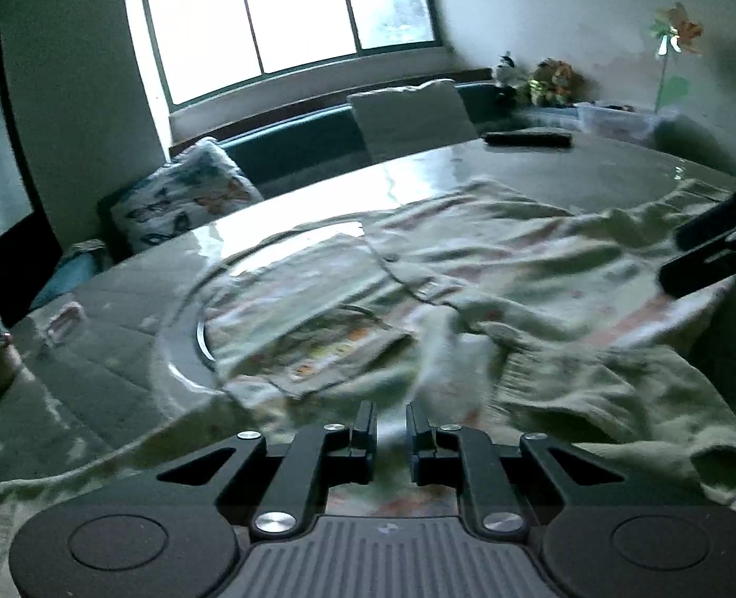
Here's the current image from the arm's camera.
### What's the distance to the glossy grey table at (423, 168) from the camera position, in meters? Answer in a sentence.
In this image, the depth of the glossy grey table at (423, 168) is roughly 0.583 m.

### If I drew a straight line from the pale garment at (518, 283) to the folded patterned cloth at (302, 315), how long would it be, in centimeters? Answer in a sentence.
Measured point to point, the pale garment at (518, 283) and the folded patterned cloth at (302, 315) are 15.8 cm apart.

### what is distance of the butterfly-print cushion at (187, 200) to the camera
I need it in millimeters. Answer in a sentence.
The butterfly-print cushion at (187, 200) has a depth from the camera of 1506 mm.

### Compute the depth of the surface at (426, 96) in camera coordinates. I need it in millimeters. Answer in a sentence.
The z-distance from the camera to the surface at (426, 96) is 1805 mm.

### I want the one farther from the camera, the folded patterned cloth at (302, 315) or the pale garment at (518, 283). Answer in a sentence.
Depth comparison of the folded patterned cloth at (302, 315) and the pale garment at (518, 283): the farther is the folded patterned cloth.

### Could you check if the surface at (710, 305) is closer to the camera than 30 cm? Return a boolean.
True

